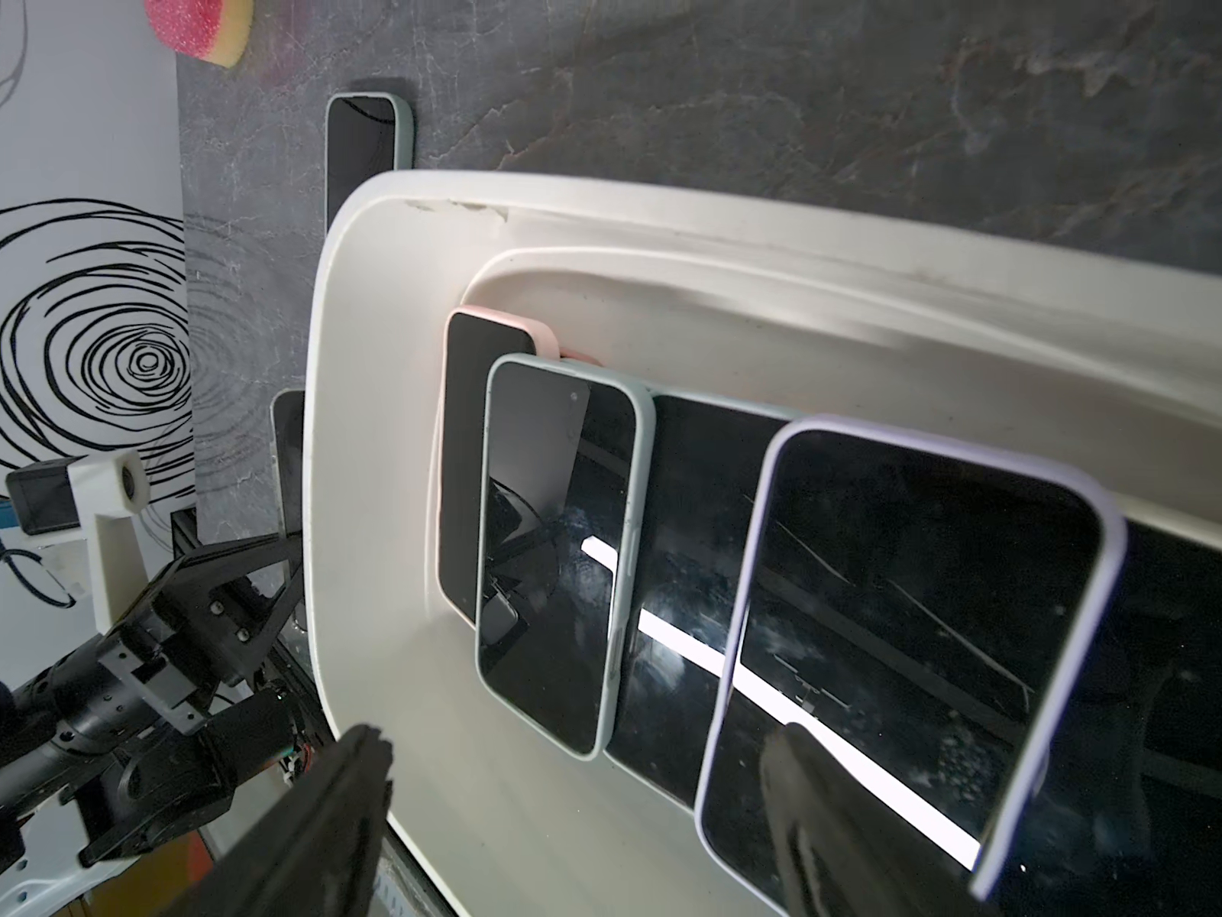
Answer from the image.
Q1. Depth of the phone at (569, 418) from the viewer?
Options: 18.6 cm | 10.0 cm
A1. 18.6 cm

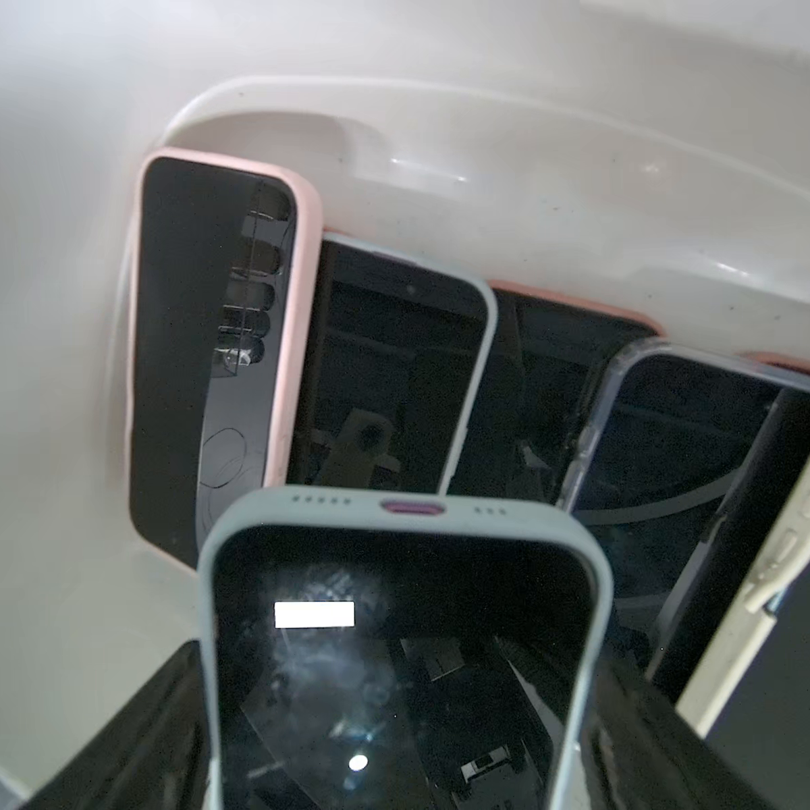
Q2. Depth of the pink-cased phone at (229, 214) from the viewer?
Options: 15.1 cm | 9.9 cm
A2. 15.1 cm

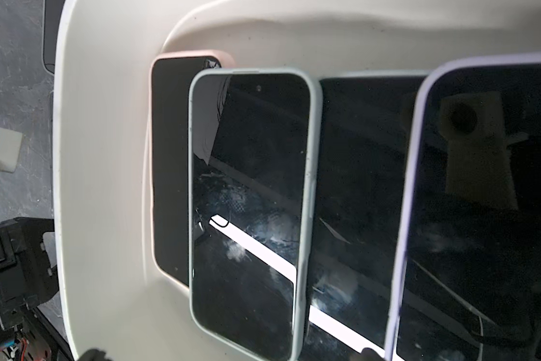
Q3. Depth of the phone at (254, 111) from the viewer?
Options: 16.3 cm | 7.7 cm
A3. 16.3 cm

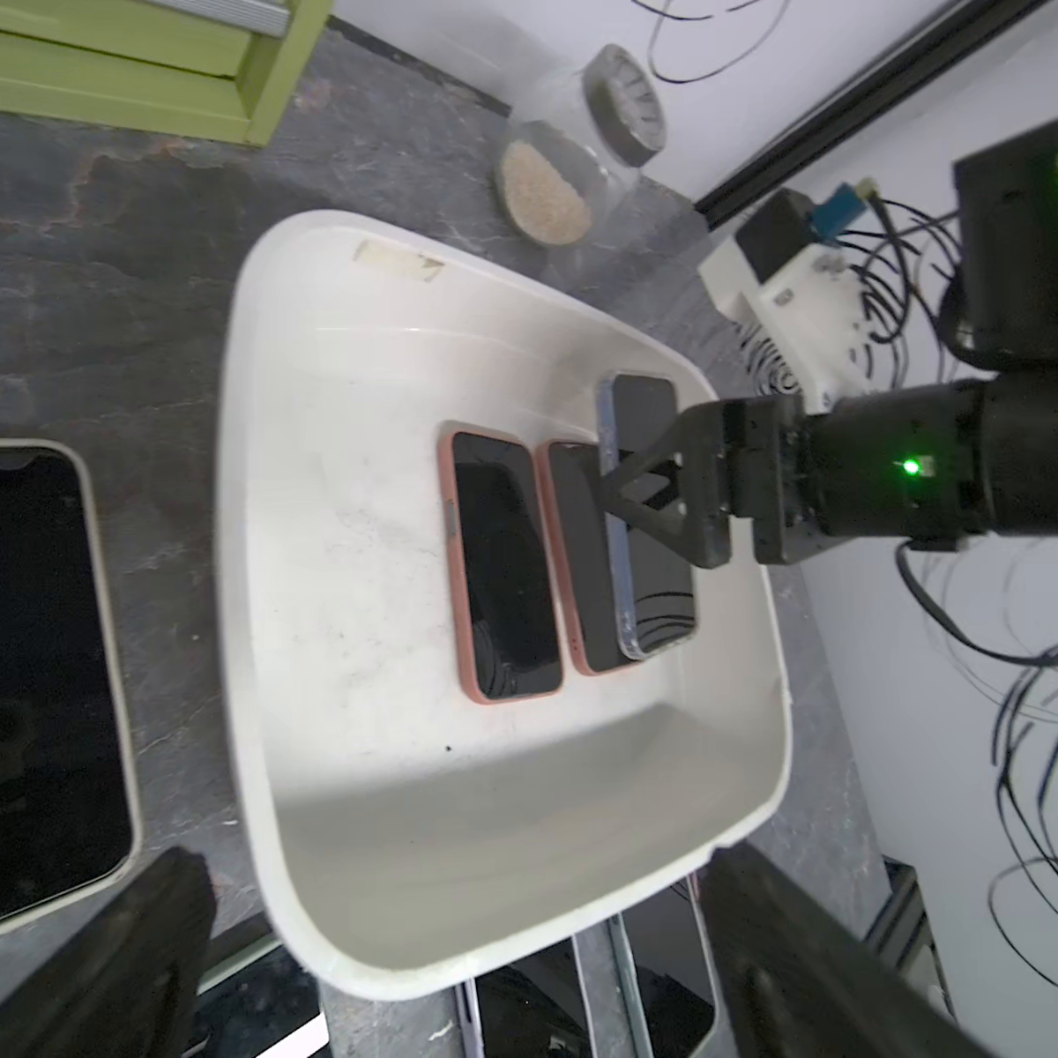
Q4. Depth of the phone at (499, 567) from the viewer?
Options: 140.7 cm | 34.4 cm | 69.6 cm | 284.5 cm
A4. 34.4 cm

